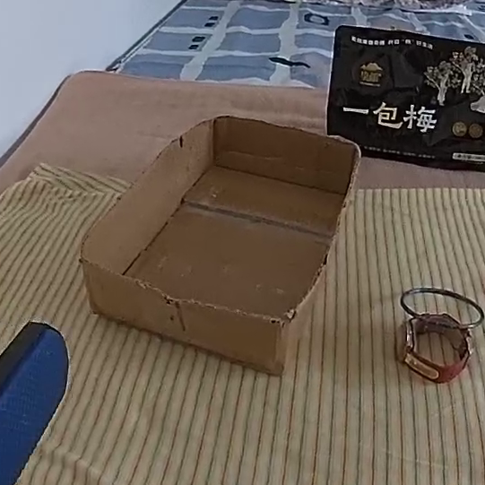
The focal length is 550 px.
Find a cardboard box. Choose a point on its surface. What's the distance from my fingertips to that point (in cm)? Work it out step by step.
Where the fingertips would meet: pixel (288, 318), depth ≈ 13.1 cm
Cardboard box: pixel (210, 254), depth ≈ 48.3 cm
Ahead = object depth − fingertip depth = 48.3 − 13.1 = 35.2 cm
Right of the fingertips ≈ -7.0 cm
Down from the fingertips ≈ 3.5 cm
Total distance = √(ahead² + right² + down²) = √(35.2² + (-7.0)² + 3.5²) = 36.1 cm
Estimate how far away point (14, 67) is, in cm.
63.5
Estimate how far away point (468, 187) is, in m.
0.62
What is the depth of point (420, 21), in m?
1.27
